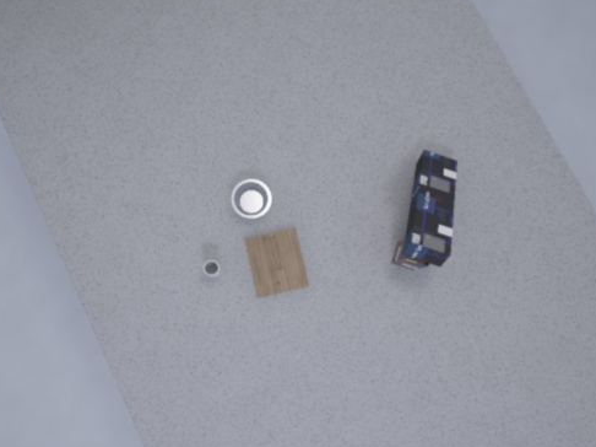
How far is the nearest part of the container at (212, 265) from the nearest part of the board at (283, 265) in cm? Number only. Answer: 6.0
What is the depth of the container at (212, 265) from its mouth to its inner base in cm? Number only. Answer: 4.7
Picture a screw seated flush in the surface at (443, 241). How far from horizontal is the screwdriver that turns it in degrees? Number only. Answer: 61
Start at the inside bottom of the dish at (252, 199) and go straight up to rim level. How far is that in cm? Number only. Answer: 2.9
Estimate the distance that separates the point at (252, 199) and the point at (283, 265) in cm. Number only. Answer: 15.6
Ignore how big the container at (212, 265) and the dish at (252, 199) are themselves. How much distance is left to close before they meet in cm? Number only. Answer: 10.7
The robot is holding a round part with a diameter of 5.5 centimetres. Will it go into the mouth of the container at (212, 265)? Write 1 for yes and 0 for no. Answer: 0
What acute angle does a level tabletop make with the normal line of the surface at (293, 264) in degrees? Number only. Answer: 90
